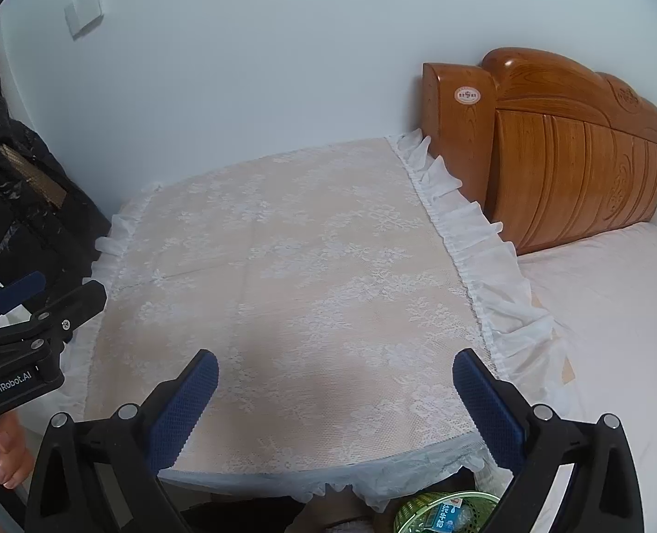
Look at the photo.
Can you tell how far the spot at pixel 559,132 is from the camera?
The depth is 17.8in.
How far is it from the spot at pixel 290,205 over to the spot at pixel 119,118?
Roughly 18.1in in a straight line.
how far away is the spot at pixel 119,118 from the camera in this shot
It's 17.3in away.
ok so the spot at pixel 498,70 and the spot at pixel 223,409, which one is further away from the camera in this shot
Looks like the spot at pixel 498,70.
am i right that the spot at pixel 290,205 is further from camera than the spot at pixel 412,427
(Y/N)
Y
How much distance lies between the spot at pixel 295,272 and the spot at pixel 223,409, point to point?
I get 7.8in.
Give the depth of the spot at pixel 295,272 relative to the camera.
About 15.0in from the camera.
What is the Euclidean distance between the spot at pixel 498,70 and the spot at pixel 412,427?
They're about 24.8in apart.
